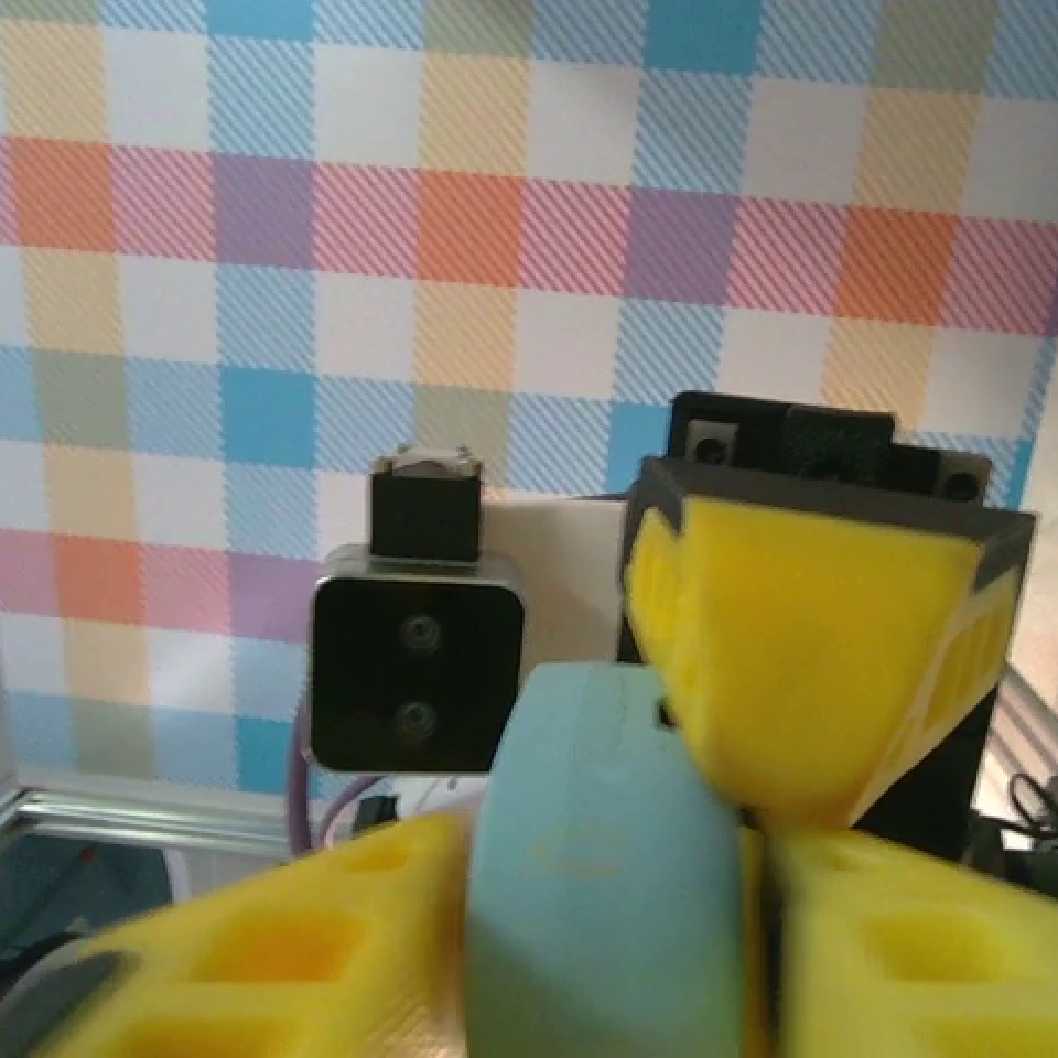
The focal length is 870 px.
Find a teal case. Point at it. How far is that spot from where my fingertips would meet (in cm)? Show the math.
Where the fingertips would meet: at (609, 858), depth ≈ 9.3 cm
Teal case: at (602, 942), depth ≈ 7.4 cm
Forward = object depth − fingertip depth = 7.4 − 9.3 = -1.9 cm
Right of the fingertips ≈ -0.1 cm
Down from the fingertips ≈ 0.0 cm
Total distance = √(forward² + right² + down²) = √((-1.9)² + (-0.1)² + 0.0²) = 1.9 cm
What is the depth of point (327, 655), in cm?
16.4
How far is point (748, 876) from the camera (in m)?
0.083
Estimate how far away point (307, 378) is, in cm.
76.1
